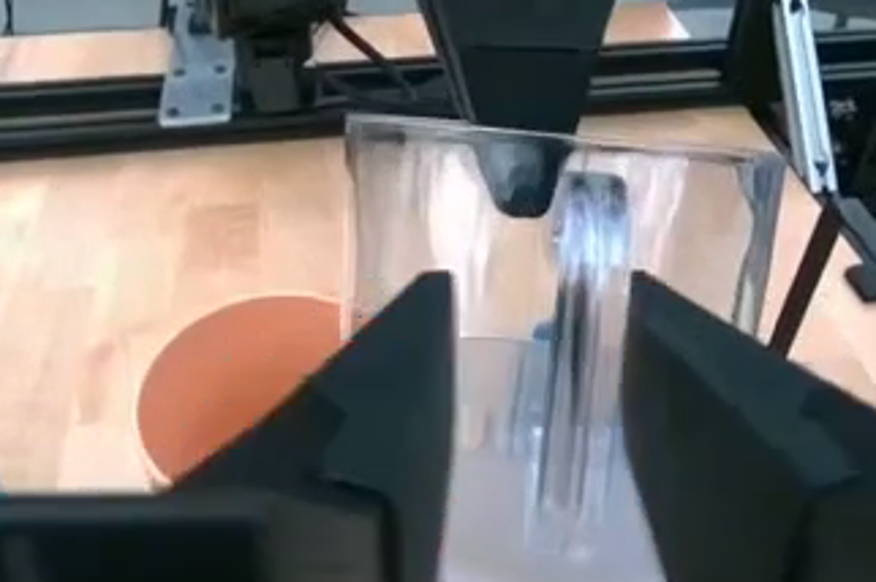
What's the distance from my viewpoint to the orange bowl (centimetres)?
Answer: 28.3
